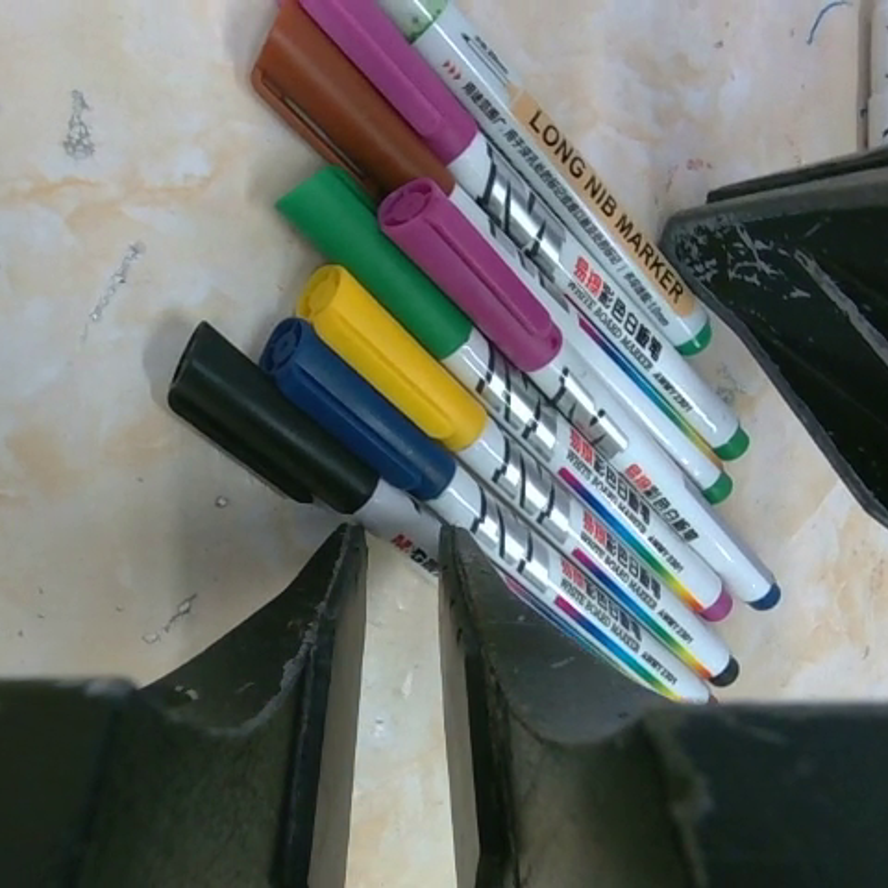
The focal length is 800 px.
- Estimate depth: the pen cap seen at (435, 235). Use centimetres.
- Around 13.8 cm.
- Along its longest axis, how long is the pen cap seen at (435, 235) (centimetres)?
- Around 4.3 cm.
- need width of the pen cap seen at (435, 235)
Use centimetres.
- Around 1.1 cm.
